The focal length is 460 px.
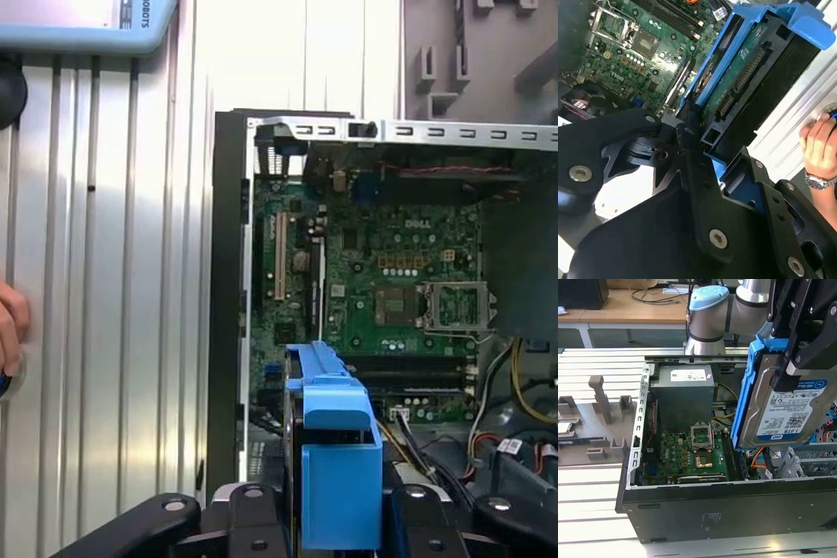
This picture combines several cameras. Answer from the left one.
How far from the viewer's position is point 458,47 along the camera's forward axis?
461 mm

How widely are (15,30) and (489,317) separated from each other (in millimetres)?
546

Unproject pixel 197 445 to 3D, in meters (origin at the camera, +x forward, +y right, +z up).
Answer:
(0.476, -0.085, -0.173)

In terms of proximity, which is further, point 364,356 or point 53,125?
point 53,125

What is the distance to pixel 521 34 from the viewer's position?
485 millimetres

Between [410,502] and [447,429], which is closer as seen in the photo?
[410,502]

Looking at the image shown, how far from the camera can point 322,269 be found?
0.39 meters

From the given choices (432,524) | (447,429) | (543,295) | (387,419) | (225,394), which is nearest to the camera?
(432,524)

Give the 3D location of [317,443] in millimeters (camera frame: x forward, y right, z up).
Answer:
(122, 10, -44)

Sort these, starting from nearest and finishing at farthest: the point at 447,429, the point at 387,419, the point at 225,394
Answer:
the point at 225,394 < the point at 387,419 < the point at 447,429

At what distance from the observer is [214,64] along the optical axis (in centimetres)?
49.3

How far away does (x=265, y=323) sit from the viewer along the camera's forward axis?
46.1 centimetres

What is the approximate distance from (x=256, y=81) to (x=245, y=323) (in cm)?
30.0

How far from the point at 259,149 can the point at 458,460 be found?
35.9cm

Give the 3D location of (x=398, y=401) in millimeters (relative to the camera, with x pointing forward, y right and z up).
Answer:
(450, 118, -122)

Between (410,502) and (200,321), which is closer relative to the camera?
(410,502)

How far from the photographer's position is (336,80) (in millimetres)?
492

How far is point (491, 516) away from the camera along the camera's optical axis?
0.10 meters

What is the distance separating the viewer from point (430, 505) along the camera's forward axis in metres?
0.10

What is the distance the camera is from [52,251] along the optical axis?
0.48 meters

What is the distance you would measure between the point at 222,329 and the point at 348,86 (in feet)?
1.06

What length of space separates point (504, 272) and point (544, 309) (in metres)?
0.07

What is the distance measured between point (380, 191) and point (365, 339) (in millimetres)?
156
